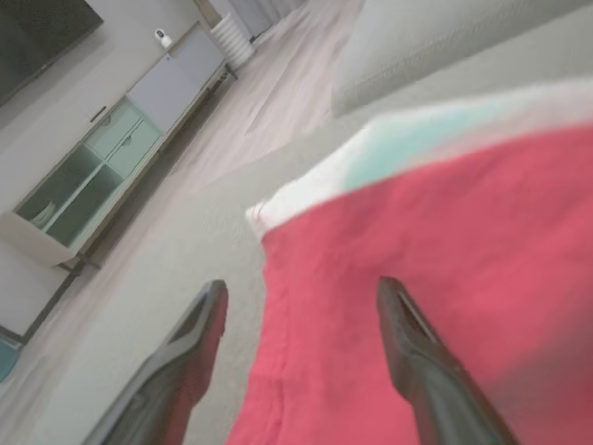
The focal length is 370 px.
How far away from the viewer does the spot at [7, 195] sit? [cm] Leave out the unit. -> 203.4
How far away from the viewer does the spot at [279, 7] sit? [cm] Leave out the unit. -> 376.7
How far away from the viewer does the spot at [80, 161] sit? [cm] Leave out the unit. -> 214.3
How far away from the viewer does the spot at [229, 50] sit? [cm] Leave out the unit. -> 328.1
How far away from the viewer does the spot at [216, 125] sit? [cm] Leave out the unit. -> 253.4
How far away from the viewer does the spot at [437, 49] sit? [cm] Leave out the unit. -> 47.5
